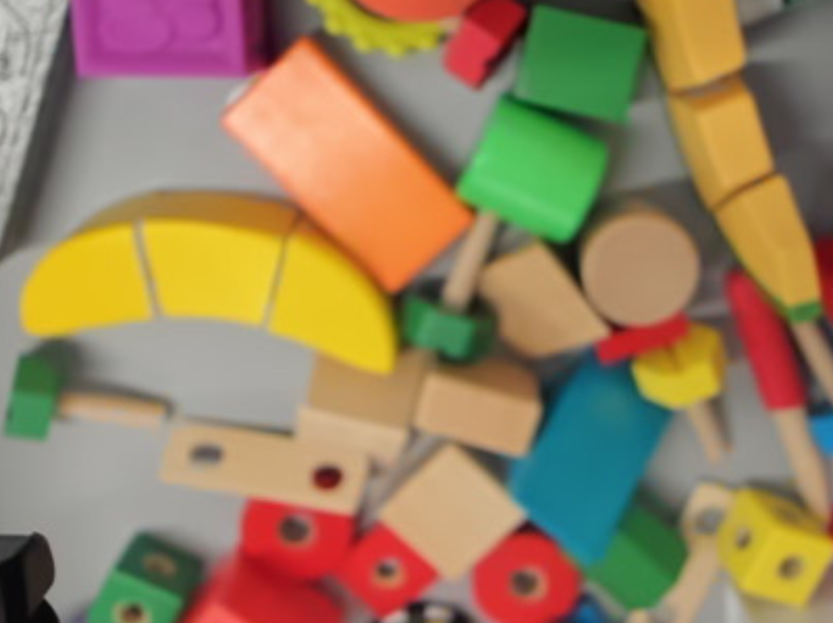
Q: I'd like to know the width of the orange block at [308, 125]. Answer in mm. Format: JSON
A: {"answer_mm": 46}
Q: how long the orange block at [308, 125] is? Answer in mm. Format: JSON
A: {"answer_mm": 91}
Q: At what distance from the camera does the orange block at [308, 125] appear? Answer in mm. Format: JSON
A: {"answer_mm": 388}
